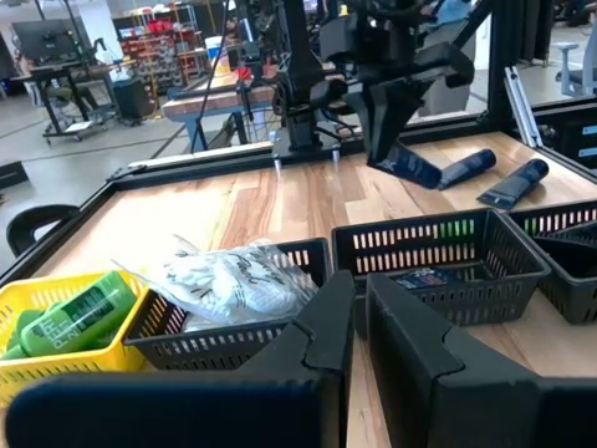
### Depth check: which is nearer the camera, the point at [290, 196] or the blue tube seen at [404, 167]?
That would be the blue tube seen at [404, 167].

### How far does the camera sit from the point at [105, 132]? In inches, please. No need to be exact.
184 in from the camera.

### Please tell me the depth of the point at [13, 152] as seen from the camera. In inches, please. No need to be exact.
I'd estimate 172 in.

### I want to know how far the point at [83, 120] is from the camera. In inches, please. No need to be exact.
About 175 in.

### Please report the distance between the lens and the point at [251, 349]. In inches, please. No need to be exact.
The depth is 12 in.

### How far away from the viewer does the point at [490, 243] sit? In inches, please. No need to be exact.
It's roughly 14 in from the lens.

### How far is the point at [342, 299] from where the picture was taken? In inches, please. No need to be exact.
Estimated at 3 in.

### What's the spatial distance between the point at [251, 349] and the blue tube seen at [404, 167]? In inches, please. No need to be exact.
Somewhere around 10 in.

